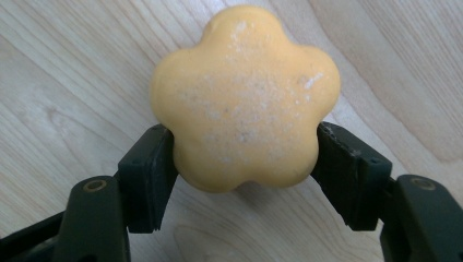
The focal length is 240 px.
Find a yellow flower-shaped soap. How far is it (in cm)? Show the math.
Location: (245, 90)
Edges: (171, 55), (315, 160)
Apparent size = √((315 − 171)² + (160 − 55)²) = 178 px
Real size ≈ 5.6 cm
Depth = focal length × real size / apparent size = 240 × 5.6 / 178 = 7.6 cm
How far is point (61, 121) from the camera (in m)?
0.102
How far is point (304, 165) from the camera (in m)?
0.075
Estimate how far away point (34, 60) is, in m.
0.098
